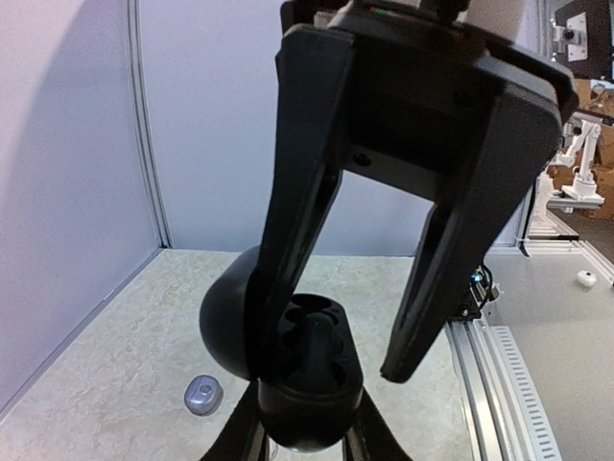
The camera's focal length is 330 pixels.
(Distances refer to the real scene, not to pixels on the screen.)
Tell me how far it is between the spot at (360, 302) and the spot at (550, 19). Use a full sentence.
The spot at (360, 302) and the spot at (550, 19) are 80.2 cm apart.

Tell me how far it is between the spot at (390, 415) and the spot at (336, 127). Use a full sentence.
The spot at (390, 415) and the spot at (336, 127) are 42.9 cm apart.

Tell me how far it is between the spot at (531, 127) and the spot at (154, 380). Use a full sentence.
The spot at (531, 127) and the spot at (154, 380) are 55.5 cm apart.

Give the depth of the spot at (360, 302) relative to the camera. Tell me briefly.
The spot at (360, 302) is at a depth of 62.7 cm.

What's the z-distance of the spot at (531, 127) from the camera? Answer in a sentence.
The distance between the camera and the spot at (531, 127) comes out to 6.2 cm.

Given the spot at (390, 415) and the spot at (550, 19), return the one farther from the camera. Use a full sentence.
In this photo, of the spot at (390, 415) and the spot at (550, 19), the more distant one is the spot at (550, 19).

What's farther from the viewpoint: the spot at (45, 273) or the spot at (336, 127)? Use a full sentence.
Between the spot at (45, 273) and the spot at (336, 127), the more distant from the lens is the spot at (45, 273).

